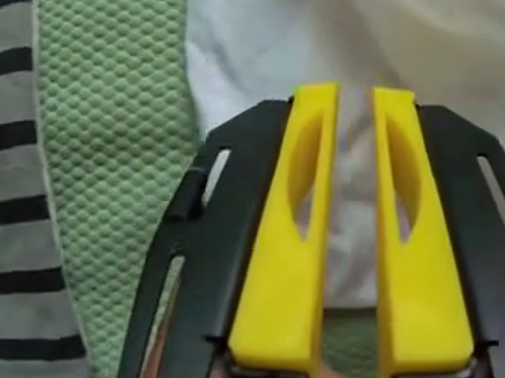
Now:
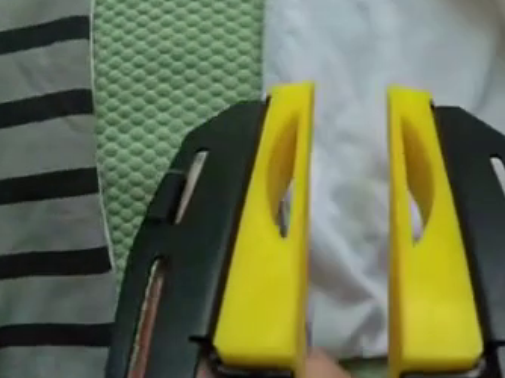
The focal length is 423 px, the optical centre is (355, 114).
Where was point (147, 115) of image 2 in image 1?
[84, 70]
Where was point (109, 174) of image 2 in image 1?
[50, 128]
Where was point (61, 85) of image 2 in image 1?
[5, 45]
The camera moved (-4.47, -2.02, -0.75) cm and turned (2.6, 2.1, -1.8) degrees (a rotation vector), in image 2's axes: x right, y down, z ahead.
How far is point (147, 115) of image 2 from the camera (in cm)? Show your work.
Same point in image 1: (84, 70)
Lens distortion: too large to triangulate
Depth by eye ≈ 20.1 cm
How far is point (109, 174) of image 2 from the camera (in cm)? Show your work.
Same point in image 1: (50, 128)
Lens distortion: too large to triangulate
Depth by eye ≈ 19.2 cm
